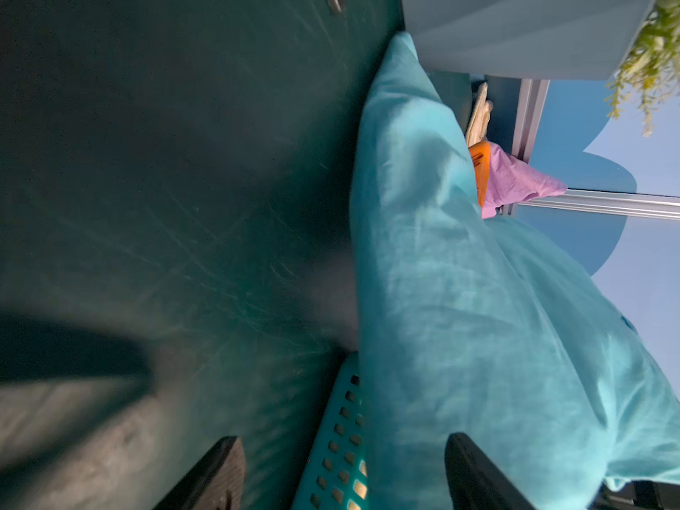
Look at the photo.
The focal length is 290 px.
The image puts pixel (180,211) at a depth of 9.4 cm.
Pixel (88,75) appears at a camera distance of 7.0 cm.
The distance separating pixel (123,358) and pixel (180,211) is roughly 4.5 cm.
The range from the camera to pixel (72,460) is 8.0 cm.
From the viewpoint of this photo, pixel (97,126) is 7.3 cm away.
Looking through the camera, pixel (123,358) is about 8.7 cm away.
